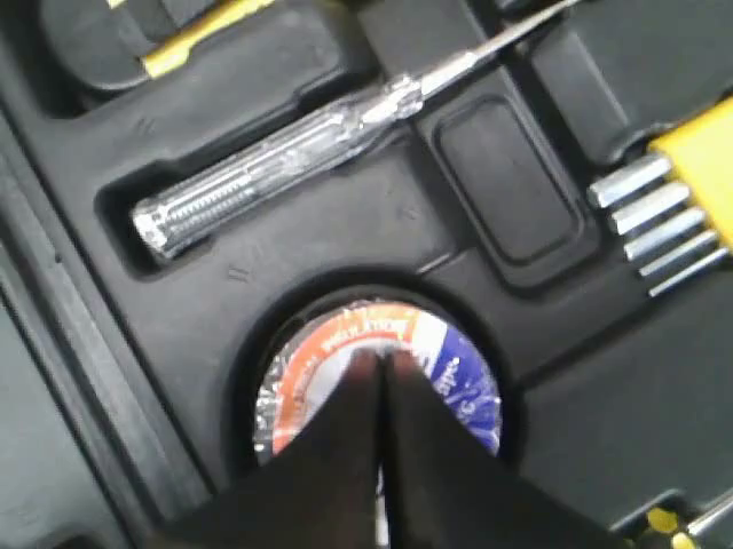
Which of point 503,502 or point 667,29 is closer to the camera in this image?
point 503,502

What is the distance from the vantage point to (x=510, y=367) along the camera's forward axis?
13.2cm

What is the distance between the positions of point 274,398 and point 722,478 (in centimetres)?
10.1

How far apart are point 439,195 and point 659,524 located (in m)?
0.088

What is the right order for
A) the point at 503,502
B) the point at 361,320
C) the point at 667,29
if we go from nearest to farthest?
the point at 503,502 → the point at 361,320 → the point at 667,29

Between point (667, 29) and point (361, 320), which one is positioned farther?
point (667, 29)

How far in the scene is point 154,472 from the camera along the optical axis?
114 mm

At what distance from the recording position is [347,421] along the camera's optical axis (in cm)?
8.6

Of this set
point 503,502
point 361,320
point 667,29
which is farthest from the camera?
point 667,29

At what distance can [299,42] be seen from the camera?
0.128 meters

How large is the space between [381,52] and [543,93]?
0.133 ft

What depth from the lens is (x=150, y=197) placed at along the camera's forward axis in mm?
125

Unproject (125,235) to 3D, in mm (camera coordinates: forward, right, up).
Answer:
(122, -52, 4)

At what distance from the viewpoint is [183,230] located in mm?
123

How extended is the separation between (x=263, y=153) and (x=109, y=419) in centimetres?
6.4

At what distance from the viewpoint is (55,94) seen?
12.9 centimetres

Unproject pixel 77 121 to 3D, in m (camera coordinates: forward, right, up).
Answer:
(0.122, -0.062, 0.028)

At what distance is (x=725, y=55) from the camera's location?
5.36 inches

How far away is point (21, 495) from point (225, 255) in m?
0.061

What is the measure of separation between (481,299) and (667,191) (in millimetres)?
50

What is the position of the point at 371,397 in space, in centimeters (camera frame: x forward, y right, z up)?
(9.4, 0.1, -2.4)

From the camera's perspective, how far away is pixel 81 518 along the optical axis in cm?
11.2

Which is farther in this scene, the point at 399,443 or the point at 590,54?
the point at 590,54
